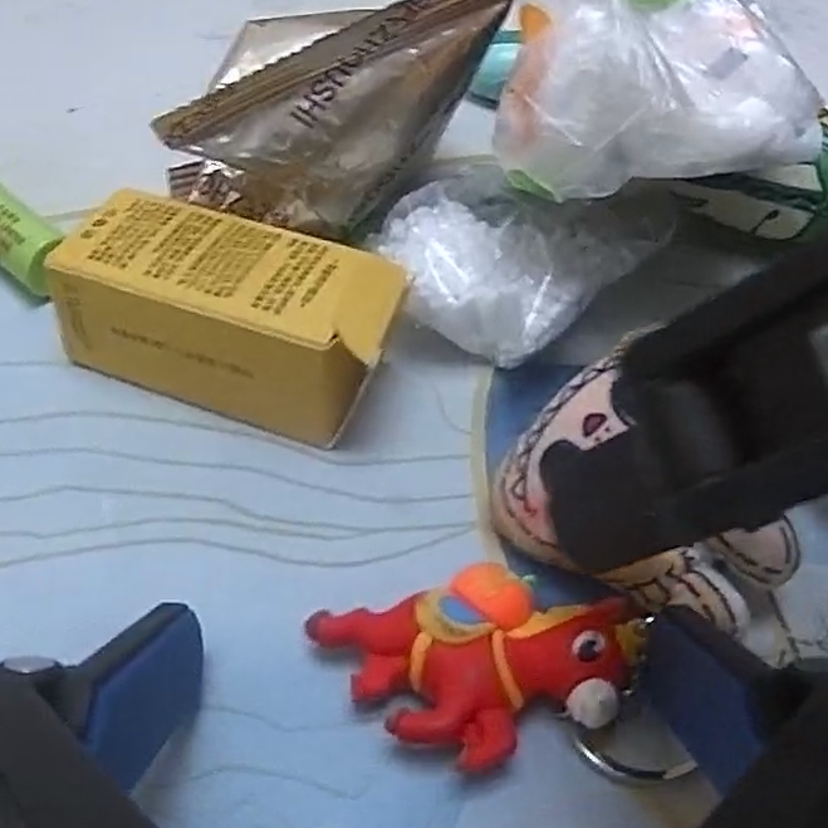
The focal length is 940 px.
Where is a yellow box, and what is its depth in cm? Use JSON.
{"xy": [260, 324], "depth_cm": 18.1}
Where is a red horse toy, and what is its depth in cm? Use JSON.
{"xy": [476, 647], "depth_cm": 15.1}
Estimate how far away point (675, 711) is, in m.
0.131
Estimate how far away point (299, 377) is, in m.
0.187
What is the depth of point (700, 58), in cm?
18.7
